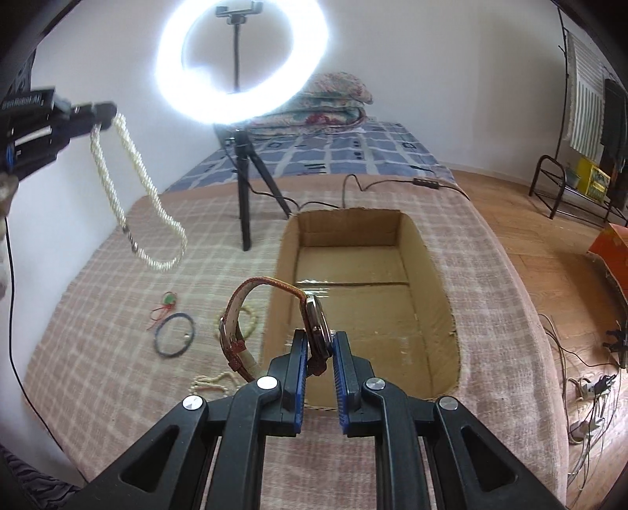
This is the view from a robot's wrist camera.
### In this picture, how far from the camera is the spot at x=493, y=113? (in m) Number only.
1.068

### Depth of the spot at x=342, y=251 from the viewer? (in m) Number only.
0.360

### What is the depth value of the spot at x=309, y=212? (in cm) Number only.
34.0

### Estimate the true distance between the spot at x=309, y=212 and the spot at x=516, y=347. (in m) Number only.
0.344

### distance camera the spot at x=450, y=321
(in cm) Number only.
20.2

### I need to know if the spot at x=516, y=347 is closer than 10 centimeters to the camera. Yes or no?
no

